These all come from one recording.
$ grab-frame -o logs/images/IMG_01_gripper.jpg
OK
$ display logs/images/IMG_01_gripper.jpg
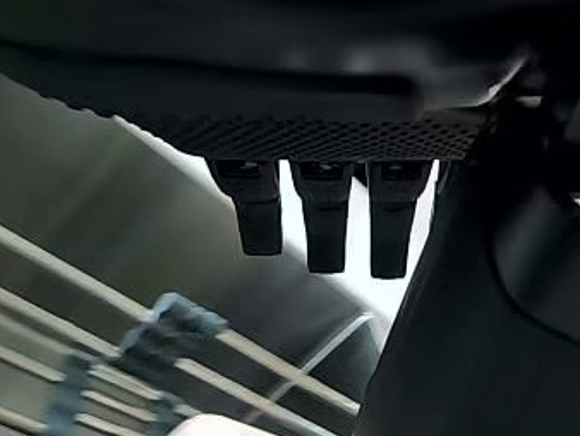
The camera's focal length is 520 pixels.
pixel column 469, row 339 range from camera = 6.1 cm
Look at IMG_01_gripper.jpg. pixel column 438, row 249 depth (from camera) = 6.7 cm
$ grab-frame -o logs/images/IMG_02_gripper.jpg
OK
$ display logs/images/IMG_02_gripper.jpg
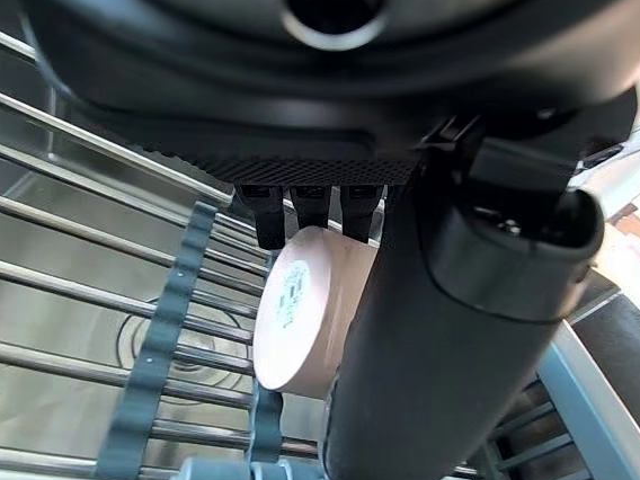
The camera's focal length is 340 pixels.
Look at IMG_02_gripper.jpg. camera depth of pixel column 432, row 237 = 5.6 cm
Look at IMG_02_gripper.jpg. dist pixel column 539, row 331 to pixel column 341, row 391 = 4.8 cm
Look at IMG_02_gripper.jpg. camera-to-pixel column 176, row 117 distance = 5.6 cm
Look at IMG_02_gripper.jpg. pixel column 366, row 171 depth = 7.9 cm
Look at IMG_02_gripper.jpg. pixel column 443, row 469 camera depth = 7.8 cm
